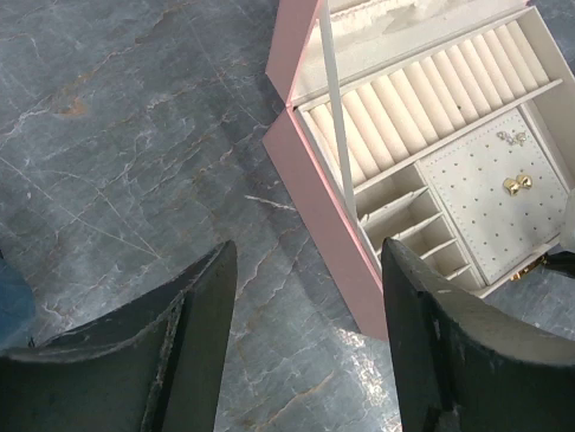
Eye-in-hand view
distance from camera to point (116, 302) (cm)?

Somewhere near 32.4 centimetres.

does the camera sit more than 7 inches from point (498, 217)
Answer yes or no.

Yes

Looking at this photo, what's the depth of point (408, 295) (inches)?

Somewhere near 4.1 inches.

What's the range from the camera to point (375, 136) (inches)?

12.4 inches.

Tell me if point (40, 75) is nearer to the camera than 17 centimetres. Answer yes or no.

No

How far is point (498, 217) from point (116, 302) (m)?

I'd say 0.271 metres.

